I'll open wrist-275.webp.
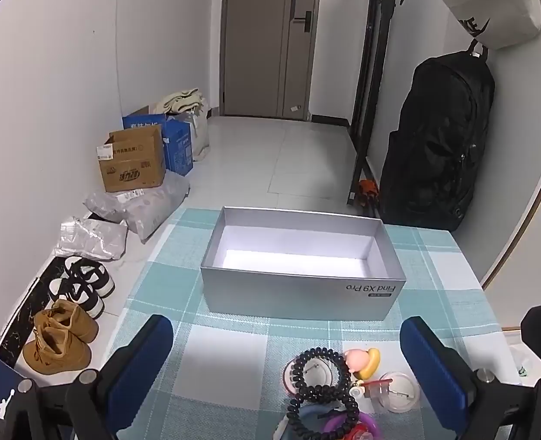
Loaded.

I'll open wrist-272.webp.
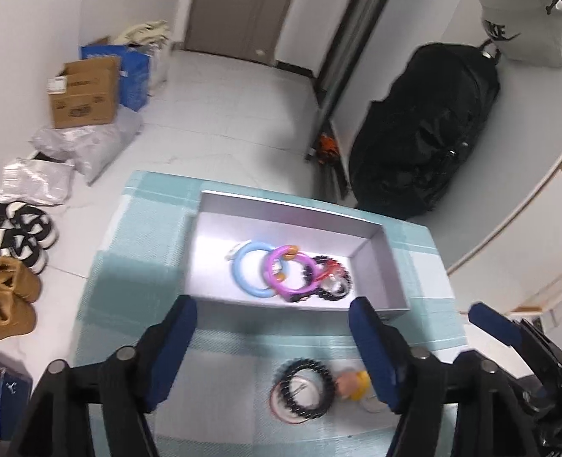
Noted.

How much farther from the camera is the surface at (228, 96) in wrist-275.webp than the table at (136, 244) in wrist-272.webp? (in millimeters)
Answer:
2117 millimeters
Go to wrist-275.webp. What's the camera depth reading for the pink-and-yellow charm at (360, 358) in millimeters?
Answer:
187 millimeters
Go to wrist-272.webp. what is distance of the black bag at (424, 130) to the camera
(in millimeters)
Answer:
405 millimeters
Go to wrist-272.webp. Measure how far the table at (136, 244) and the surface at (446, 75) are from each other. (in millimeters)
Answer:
554 millimeters
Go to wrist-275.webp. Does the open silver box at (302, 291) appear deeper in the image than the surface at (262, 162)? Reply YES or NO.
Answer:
NO
